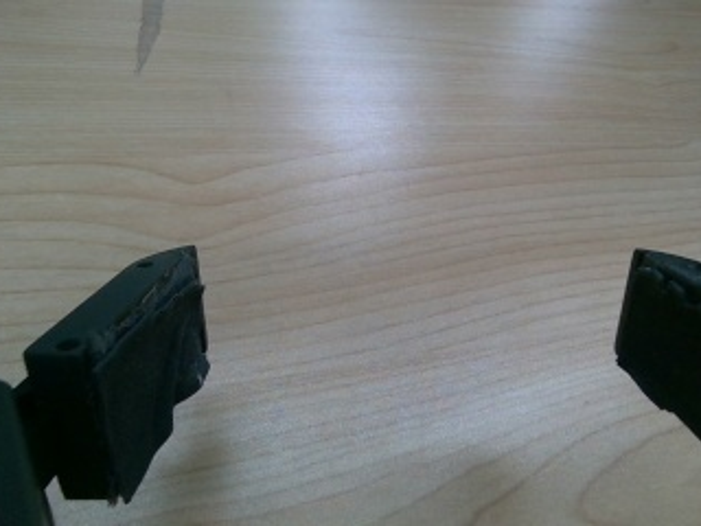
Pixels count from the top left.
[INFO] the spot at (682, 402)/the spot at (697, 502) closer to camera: the spot at (682, 402)
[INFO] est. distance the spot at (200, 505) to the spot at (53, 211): 9.8 centimetres
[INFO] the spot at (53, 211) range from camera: 14.4 centimetres
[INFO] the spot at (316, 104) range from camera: 19.6 centimetres
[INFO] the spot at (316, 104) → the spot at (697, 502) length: 17.9 centimetres
